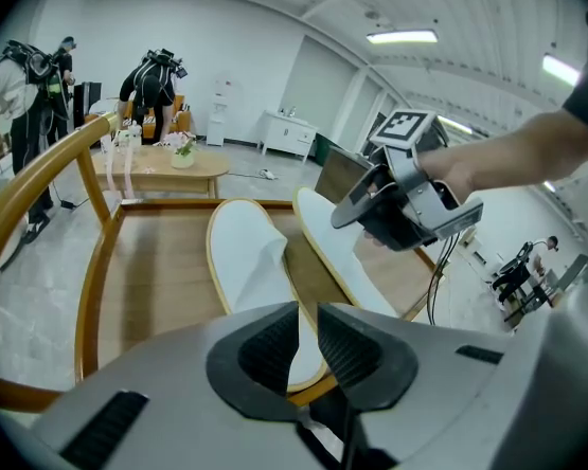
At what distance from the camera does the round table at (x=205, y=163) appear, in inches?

About 33.9 inches

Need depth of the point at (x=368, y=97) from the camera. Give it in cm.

About 305.7 centimetres

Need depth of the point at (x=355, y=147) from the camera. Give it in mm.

About 4059 millimetres

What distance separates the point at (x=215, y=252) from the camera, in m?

About 0.198 metres

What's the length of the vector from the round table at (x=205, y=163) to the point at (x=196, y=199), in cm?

About 81.9 centimetres

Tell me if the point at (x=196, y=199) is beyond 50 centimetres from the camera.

No

